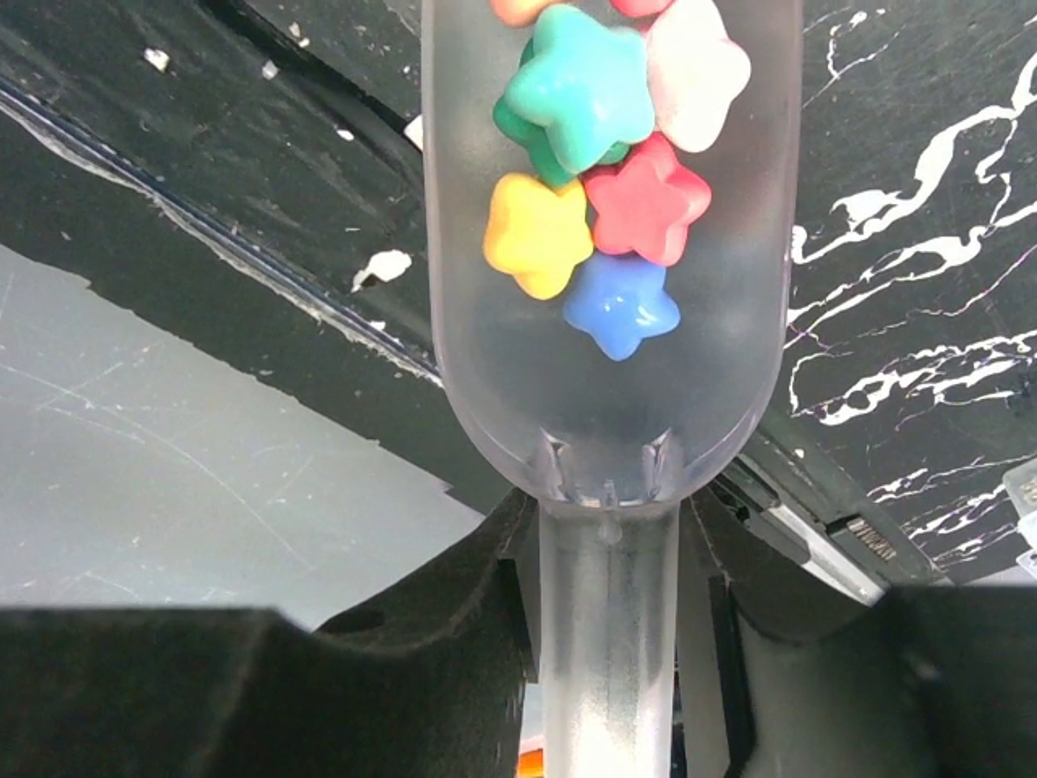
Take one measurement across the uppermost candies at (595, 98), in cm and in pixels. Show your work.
True size: about 2.0 cm
Endpoints: (524, 65), (654, 126)
Apparent size = sqrt((654 - 524)^2 + (126 - 65)^2) = 144 px
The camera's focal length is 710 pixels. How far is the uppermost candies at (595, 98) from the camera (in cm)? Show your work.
Depth = focal length * true size / apparent size = 710 * 2.0 / 144 = 9.9 cm
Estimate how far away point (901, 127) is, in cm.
23.6
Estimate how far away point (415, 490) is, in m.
0.368
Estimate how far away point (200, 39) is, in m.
0.197
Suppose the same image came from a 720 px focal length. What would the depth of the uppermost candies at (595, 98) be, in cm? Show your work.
Depth = focal length * true size / apparent size = 720 * 2.0 / 144 = 10.0 cm
